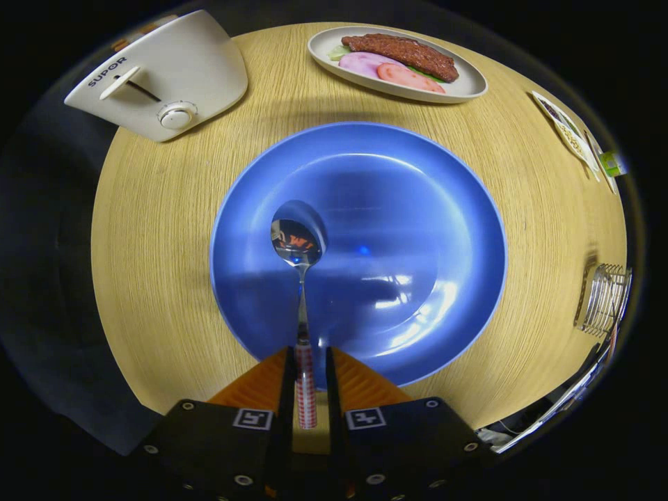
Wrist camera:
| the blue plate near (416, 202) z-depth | 15.8 cm. |
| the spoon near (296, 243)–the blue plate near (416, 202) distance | 9.3 cm. |
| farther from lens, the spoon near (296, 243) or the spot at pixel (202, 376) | The spot at pixel (202, 376). |
